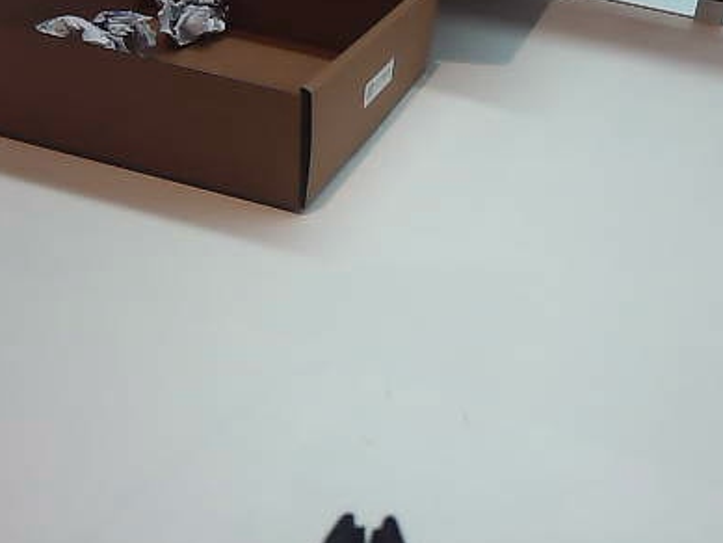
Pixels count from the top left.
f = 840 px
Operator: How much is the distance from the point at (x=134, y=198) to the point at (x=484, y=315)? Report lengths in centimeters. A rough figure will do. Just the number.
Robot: 17
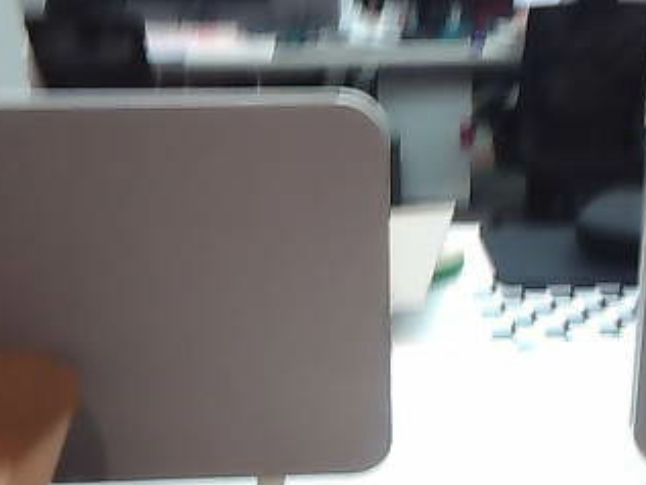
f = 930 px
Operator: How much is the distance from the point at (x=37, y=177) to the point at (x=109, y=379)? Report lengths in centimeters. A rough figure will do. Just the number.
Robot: 17
